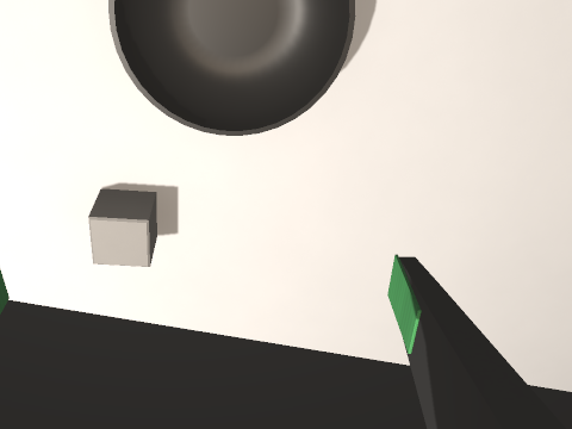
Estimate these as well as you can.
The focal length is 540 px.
### Depth reading at point 471,360? In millimeters, please. Roughly is fine.
About 93 mm

### Depth to point 64,428, please. In millimeters, please. Roughly is fine.
About 1874 mm

### Find out if point 560,230 is farther than 900 mm from the camera
Answer yes or no.
No

